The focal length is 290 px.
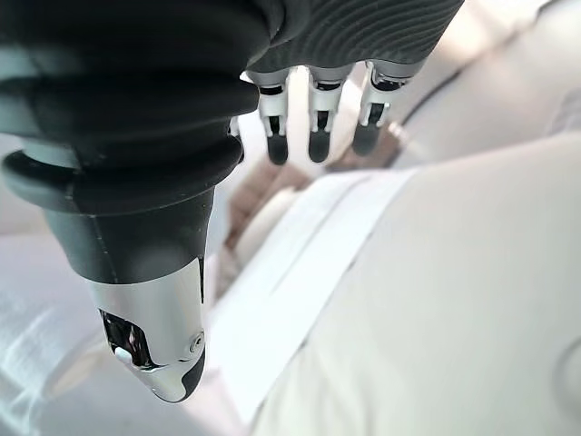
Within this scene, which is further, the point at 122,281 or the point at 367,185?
the point at 367,185

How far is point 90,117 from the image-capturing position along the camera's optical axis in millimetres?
43

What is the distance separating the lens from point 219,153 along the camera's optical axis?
61mm

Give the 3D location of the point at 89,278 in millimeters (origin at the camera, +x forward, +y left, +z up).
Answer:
(62, 41, -10)

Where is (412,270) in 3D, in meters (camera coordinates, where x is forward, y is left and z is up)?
(0.546, -0.253, -0.073)

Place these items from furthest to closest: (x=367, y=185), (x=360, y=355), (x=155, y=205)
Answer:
(x=367, y=185)
(x=360, y=355)
(x=155, y=205)

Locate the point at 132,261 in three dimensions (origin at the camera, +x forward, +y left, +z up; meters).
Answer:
(0.062, 0.032, -0.006)

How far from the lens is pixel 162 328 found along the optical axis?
2.87 inches

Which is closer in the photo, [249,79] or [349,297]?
[249,79]

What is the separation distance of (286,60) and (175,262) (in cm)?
7.2

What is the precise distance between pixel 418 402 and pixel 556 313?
0.659 ft

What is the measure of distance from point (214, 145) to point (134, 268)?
0.032 m

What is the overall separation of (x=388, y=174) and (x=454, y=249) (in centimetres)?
45.2

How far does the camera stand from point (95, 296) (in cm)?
6.6

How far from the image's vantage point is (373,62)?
0.108 meters

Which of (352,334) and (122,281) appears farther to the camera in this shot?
(352,334)

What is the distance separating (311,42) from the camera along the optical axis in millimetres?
83

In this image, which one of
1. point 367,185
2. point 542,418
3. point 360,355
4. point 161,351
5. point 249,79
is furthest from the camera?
point 367,185

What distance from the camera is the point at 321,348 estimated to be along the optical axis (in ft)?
1.993

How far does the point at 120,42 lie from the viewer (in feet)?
0.135

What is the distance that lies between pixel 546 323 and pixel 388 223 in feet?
1.289

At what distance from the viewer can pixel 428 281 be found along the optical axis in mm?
500

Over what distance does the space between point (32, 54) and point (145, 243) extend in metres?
0.035
